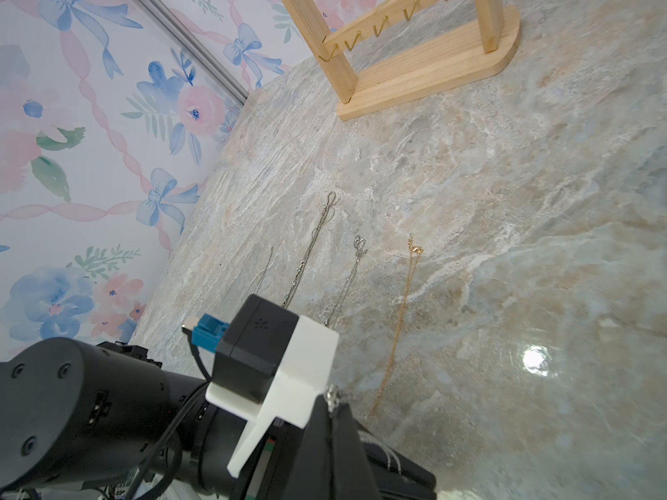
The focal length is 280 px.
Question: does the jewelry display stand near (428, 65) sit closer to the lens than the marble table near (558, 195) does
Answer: No

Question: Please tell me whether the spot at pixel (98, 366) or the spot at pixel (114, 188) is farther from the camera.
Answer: spot at pixel (114, 188)

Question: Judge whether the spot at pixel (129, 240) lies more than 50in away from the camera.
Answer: No

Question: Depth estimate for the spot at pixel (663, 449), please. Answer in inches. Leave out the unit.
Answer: 5.8

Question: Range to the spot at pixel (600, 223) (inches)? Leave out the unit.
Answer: 7.9

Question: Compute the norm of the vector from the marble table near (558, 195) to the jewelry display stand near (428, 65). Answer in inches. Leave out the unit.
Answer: 9.6

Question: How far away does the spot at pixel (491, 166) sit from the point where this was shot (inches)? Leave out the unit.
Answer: 10.7

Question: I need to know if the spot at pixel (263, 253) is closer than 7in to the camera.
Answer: No

